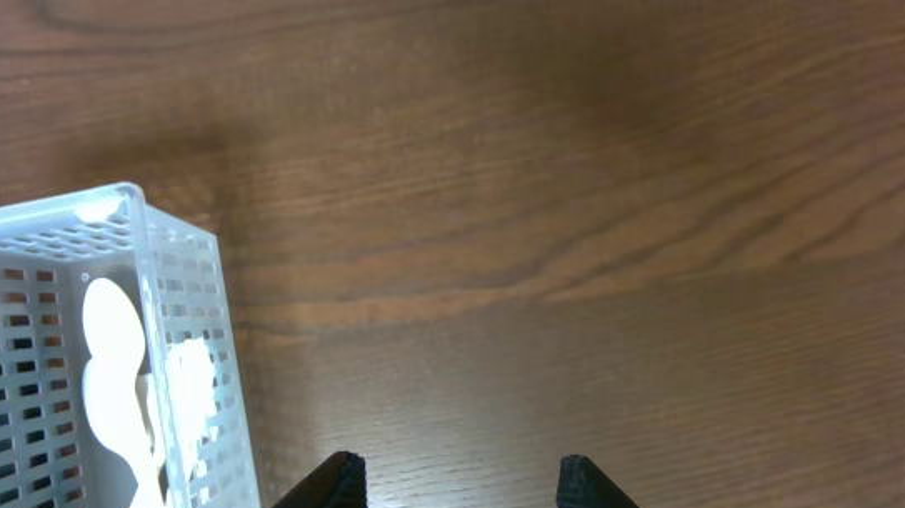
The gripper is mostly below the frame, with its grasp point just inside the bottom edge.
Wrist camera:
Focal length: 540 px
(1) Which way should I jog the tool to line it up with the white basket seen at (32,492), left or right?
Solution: left
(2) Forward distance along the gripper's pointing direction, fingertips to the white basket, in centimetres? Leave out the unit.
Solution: 15.2
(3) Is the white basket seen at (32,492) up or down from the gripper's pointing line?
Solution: down
